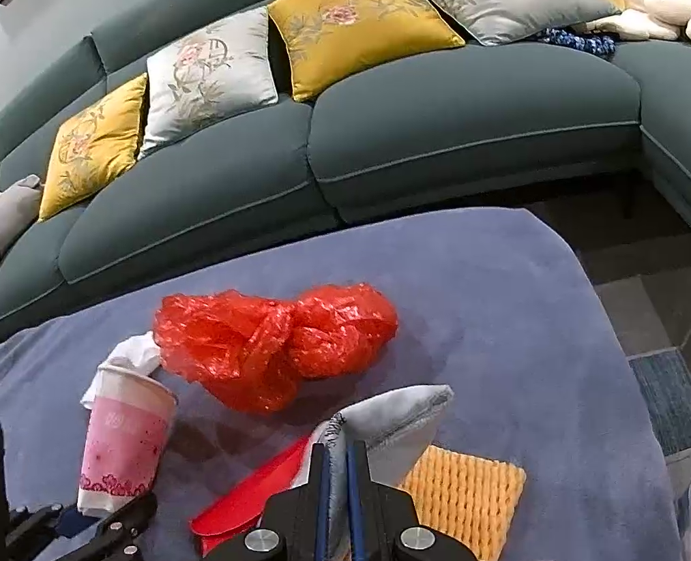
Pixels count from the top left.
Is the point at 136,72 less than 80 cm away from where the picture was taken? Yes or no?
no
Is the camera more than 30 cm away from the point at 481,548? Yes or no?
no
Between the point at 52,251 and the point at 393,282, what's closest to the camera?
The point at 393,282.
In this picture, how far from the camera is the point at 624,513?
Roughly 14.7 cm from the viewpoint.
